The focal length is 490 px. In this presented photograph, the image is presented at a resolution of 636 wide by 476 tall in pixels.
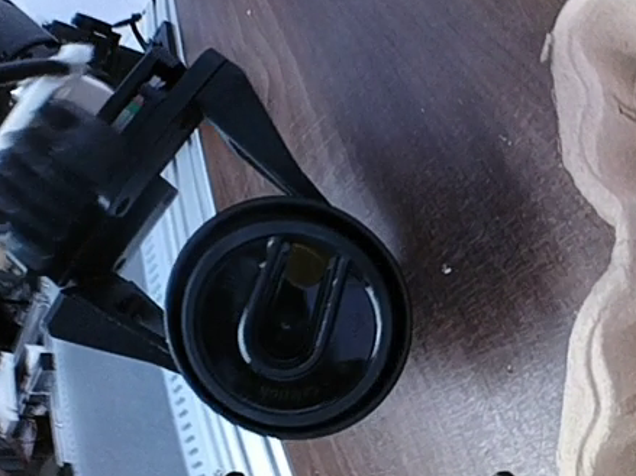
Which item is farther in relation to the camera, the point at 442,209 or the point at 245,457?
the point at 245,457

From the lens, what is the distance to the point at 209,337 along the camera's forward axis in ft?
0.533

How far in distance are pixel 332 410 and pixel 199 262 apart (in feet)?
0.218

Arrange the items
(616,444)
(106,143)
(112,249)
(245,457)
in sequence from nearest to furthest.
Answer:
(616,444) < (106,143) < (112,249) < (245,457)

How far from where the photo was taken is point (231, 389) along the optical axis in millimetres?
161

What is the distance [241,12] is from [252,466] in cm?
38.3

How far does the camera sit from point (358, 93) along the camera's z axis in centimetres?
29.5

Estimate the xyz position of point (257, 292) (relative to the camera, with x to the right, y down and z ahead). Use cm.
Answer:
(-2.0, 1.8, 16.2)

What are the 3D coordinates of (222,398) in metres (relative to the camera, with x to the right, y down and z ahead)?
(-0.033, 0.055, 0.160)

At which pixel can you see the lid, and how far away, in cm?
(289, 317), 16.5 cm

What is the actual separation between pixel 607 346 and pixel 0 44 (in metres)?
0.262

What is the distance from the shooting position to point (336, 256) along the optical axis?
0.162m

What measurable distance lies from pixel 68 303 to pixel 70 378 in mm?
564

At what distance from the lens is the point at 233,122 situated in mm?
173

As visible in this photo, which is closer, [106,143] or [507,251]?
[106,143]

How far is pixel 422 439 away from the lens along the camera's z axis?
0.227 m

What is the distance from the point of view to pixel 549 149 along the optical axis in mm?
201

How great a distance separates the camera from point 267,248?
0.535ft
